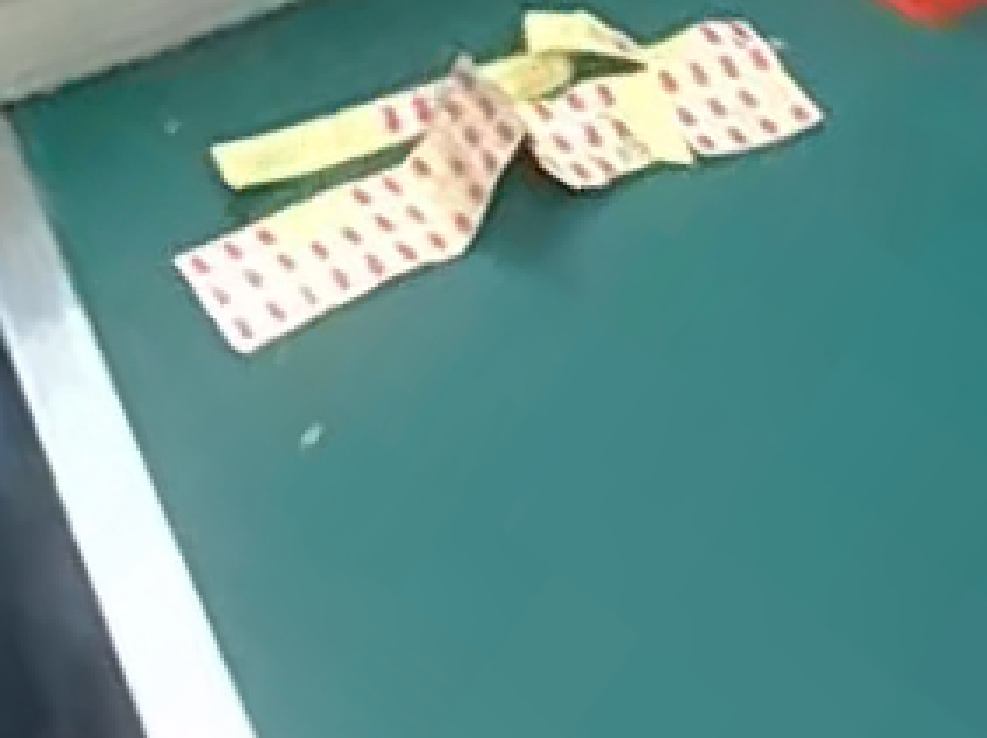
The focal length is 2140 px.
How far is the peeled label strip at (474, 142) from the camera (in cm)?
55.4
